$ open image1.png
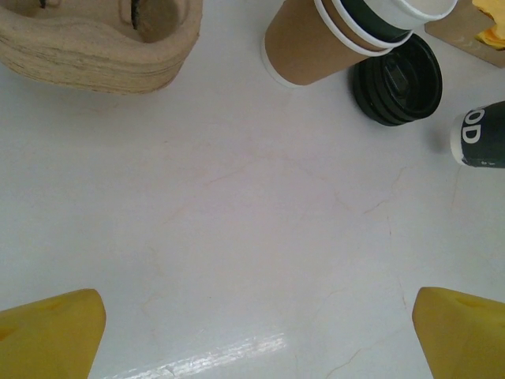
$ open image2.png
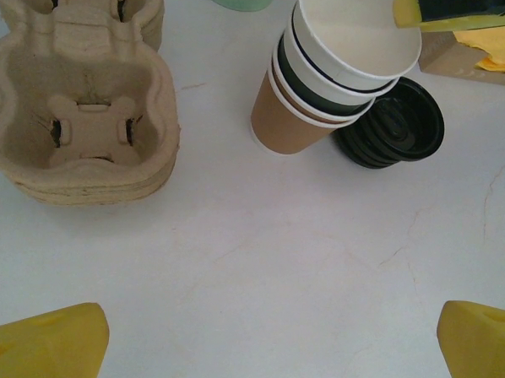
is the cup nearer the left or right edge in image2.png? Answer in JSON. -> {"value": "right"}
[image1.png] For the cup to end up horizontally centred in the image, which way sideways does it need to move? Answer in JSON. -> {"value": "left"}
